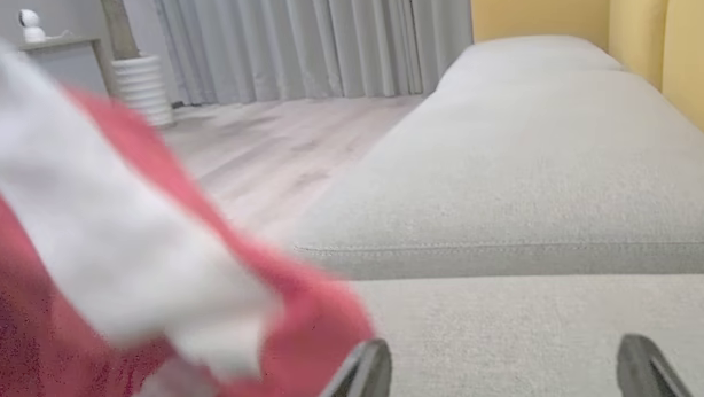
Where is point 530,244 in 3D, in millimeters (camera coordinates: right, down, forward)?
(170, 42, 532)

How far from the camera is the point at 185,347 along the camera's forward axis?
0.15 metres

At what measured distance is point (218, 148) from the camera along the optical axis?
2863 millimetres

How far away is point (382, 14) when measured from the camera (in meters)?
3.69

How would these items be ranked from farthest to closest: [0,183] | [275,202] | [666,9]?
[275,202], [666,9], [0,183]

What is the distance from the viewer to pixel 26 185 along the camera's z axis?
0.577ft

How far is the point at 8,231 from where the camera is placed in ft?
0.57

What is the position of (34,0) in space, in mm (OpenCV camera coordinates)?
(-1423, -881, 3205)

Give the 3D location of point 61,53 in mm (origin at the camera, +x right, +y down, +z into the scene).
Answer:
(-1197, -586, 2893)

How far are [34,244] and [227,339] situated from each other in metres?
0.06

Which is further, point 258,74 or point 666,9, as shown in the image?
point 258,74

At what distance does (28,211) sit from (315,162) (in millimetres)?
2227

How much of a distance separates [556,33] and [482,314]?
8.410 feet

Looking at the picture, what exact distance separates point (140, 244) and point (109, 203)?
0.050 ft

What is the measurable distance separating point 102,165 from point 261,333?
6.2cm

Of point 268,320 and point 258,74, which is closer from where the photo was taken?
point 268,320

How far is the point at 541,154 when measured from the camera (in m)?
0.69

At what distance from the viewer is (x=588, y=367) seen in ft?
0.83

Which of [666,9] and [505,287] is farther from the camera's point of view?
[666,9]

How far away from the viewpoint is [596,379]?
9.61 inches

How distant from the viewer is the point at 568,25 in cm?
257.2

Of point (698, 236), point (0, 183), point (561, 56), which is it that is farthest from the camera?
point (561, 56)

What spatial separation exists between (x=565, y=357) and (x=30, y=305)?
219 millimetres
